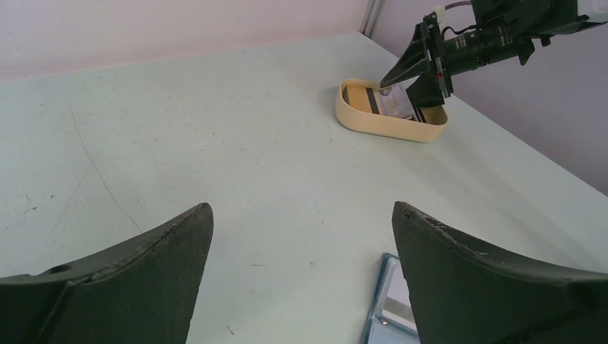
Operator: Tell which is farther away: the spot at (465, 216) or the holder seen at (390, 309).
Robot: the spot at (465, 216)
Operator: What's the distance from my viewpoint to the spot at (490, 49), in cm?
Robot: approximately 44.2 cm
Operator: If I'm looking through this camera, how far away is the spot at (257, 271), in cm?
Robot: approximately 31.7 cm
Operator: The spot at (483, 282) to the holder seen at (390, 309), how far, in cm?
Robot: approximately 25.7 cm
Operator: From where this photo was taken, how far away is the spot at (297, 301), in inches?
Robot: approximately 12.0 in
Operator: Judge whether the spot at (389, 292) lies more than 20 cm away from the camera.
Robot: yes
